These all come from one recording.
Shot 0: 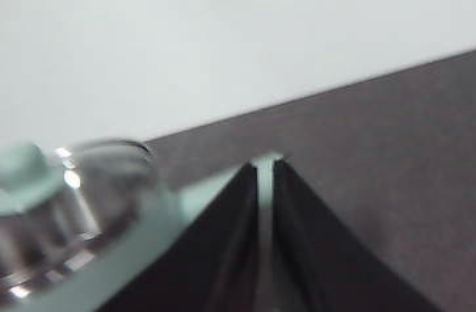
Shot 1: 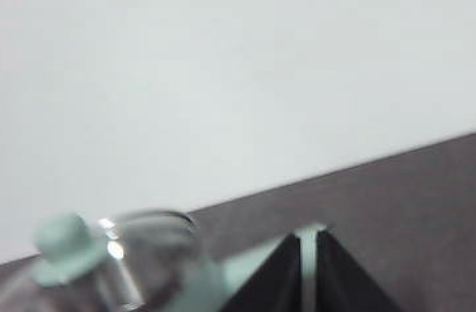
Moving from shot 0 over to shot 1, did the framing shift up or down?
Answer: up
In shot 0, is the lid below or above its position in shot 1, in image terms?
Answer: above
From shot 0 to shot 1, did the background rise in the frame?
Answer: no
